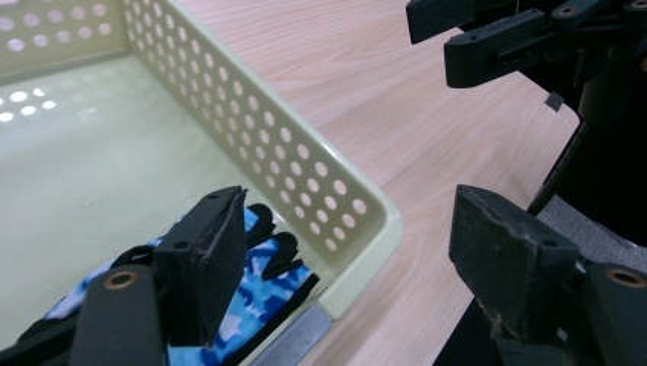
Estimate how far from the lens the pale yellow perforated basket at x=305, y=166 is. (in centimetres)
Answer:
Depth: 19.7 cm.
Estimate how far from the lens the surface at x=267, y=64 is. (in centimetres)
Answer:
Depth: 34.3 cm.
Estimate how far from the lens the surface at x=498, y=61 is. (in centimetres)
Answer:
Depth: 15.5 cm.
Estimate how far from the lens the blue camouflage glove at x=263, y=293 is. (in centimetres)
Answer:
Depth: 16.2 cm.
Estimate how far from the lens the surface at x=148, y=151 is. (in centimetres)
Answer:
Depth: 24.3 cm.
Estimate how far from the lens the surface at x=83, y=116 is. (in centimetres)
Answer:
Depth: 24.4 cm.
